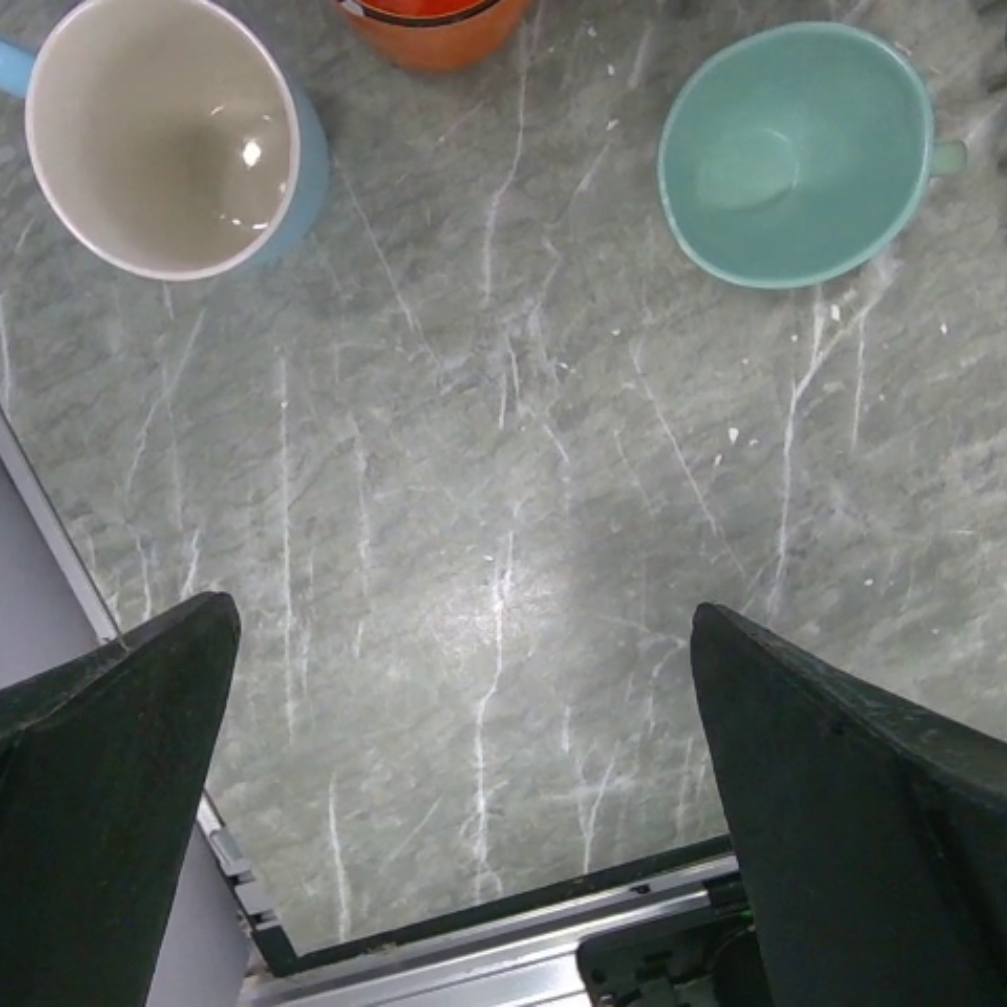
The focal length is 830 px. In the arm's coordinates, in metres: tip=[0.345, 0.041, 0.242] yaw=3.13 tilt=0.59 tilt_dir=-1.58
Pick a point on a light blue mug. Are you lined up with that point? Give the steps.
Light blue mug: at (179, 139)
Where the gripper would land: (482, 407)
Gap right in the picture ≈ -0.124 m
Gap up in the picture ≈ 0.114 m
Picture right, in the arm's axes = (cos(yaw), sin(yaw)) = (cos(3.13), sin(3.13)) = (-1.000, 0.012)
Picture up, in the arm's axes = (-sin(yaw), cos(yaw)) = (-0.012, -1.000)
Move = gap right · picture right + gap up · picture up = -0.124 · (-1.000, 0.012) + 0.114 · (-0.012, -1.000) = (0.123, -0.115) m
Target = tip + move = (0.345, 0.041) + (0.123, -0.115) = (0.468, -0.074) m
Length of the move = √(0.123² + (-0.115)²) = 0.168 m
Lined up (within 0.02 m)? 0.168 ≥ 0.02, so no
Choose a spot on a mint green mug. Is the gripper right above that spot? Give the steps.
Mint green mug: at (794, 152)
Where the gripper would land: (482, 407)
Gap right in the picture ≈ 0.129 m
Gap up in the picture ≈ 0.106 m
Picture right, in the arm's axes = (cos(yaw), sin(yaw)) = (cos(3.13), sin(3.13)) = (-1.000, 0.012)
Picture up, in the arm's axes = (-sin(yaw), cos(yaw)) = (-0.012, -1.000)
Move = gap right · picture right + gap up · picture up = 0.129 · (-1.000, 0.012) + 0.106 · (-0.012, -1.000) = (-0.130, -0.104) m
Target = tip + move = (0.345, 0.041) + (-0.130, -0.104) = (0.215, -0.063) m
Length of the move = √((-0.130)² + (-0.104)²) = 0.166 m
Lined up (within 0.02 m)? 0.166 ≥ 0.02, so no
